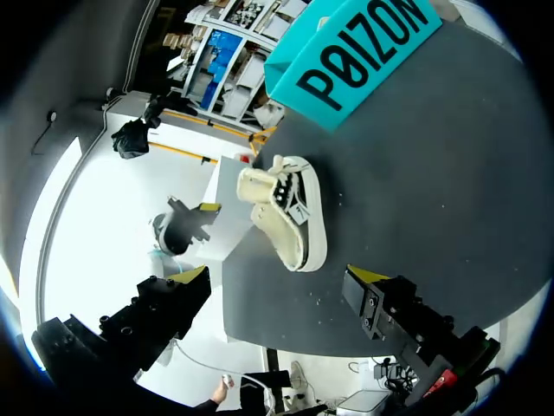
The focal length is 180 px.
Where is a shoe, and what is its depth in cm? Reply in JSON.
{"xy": [283, 194], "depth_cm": 30.5}
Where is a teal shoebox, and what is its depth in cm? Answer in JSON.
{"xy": [331, 56], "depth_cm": 21.5}
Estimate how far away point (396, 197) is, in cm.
21.1
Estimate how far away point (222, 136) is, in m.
2.20
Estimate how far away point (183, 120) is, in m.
1.90
